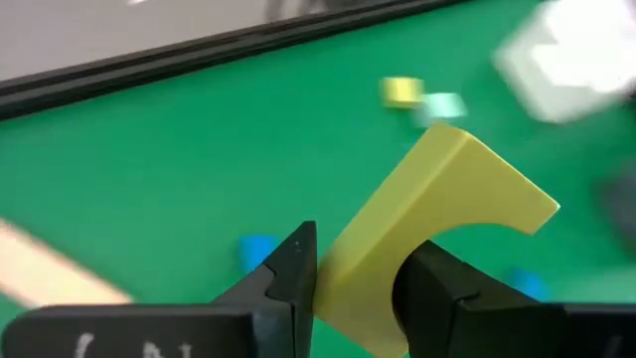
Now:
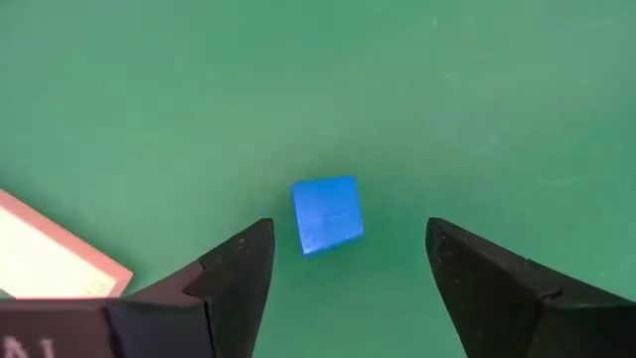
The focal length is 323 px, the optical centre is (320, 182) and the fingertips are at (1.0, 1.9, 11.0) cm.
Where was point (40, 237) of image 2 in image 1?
[66, 272]
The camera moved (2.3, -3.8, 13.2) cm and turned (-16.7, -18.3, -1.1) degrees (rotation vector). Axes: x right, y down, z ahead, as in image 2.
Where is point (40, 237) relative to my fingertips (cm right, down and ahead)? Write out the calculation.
In image 1: (66, 272)
Lens distortion: small
Without the rotation = (66, 272) rotated by (16.7, 18.3, 1.1) degrees = (208, 165)
Shift in x = 208 - 40 = 168 px
Pixels from centre = 208 - 320 = -112 px
Depth = (focal length × move right - pixels from centre × move ahead) / shift = (323 × 2.3 - (-112) × 13.2) / 168 = (742.9 - (-1478.4)) / 168 = 2221.3 / 168 = 13.2 cm
Right of the camera ≈ -11.6 cm
Down from the camera ≈ 2.3 cm
Offset = (right, down, depth) - fingertips = (-11.6, 2.3, 13.2) - (1.0, 1.9, 11.0) = (-12.6, 0.4, 2.2) cm
Is that point where the fingertips would close? no
